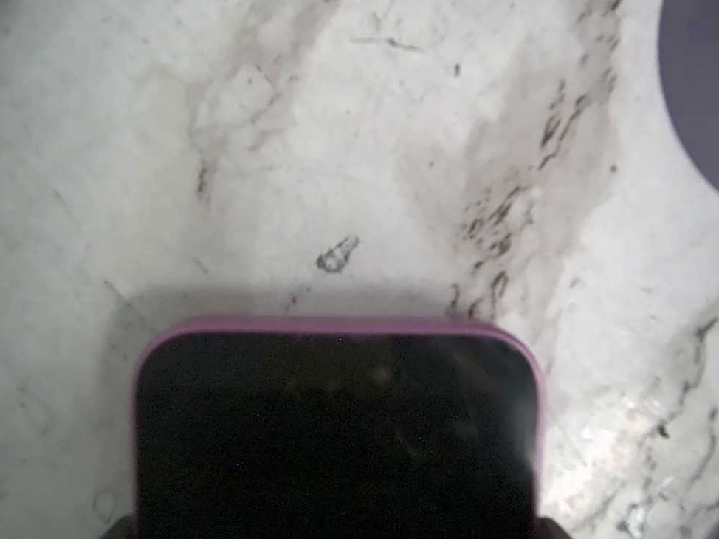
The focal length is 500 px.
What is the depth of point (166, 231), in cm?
8.8
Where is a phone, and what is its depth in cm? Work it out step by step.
Pixel: (338, 443)
Endpoints: (136, 506), (534, 506)
Size in pixels = 534 - 136 = 398 px
Physical size ≈ 6.8 cm
Distance = focal length · physical size / size in pixels = 500 · 6.8 / 398 = 8.5 cm
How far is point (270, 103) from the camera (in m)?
0.09
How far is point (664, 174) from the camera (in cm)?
9.0
